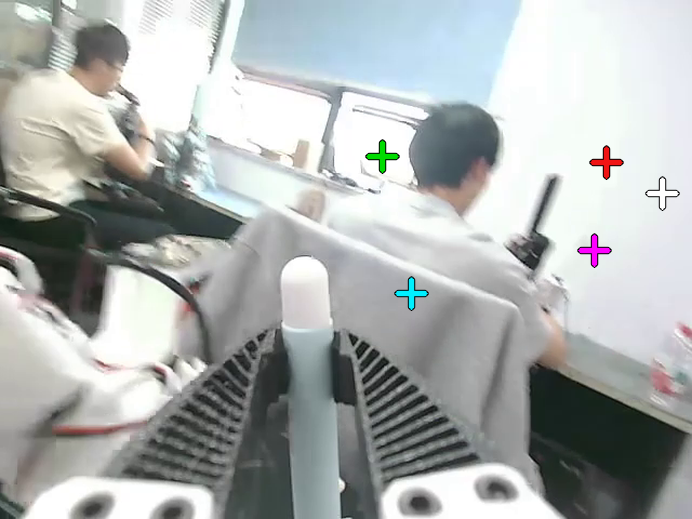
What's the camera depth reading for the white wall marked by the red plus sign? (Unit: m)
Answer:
About 2.16 meters from the camera.
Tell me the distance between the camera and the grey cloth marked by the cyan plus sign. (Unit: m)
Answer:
I'd estimate 0.76 meters.
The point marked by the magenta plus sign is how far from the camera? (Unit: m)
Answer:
Depth: 2.17 meters.
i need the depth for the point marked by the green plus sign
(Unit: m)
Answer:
2.95 meters or so.
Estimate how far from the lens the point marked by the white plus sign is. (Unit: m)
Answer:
The camera is 2.03 meters from the point marked by the white plus sign.
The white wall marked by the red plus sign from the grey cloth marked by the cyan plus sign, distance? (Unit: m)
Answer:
That's roughly 1.81 meters.
